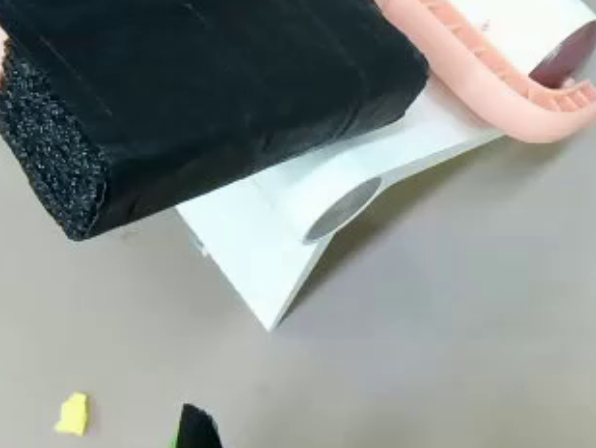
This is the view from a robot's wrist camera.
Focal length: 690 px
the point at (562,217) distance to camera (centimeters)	22.6
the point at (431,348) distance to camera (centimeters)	23.3
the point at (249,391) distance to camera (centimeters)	24.7
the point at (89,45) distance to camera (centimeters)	10.7
